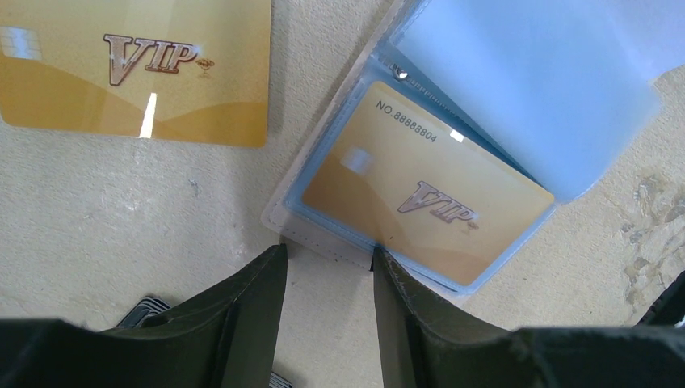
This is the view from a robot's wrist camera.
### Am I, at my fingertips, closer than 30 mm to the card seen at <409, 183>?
Nope.

